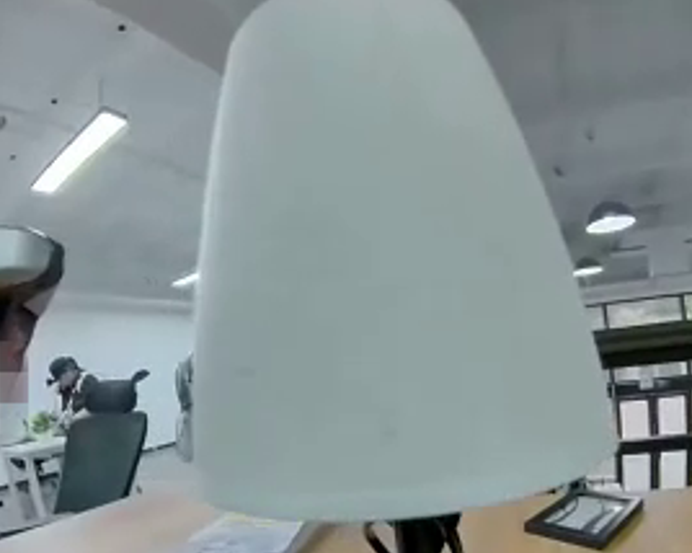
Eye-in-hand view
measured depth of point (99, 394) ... 4.4 feet
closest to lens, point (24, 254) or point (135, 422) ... point (24, 254)
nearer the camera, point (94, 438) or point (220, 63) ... point (94, 438)
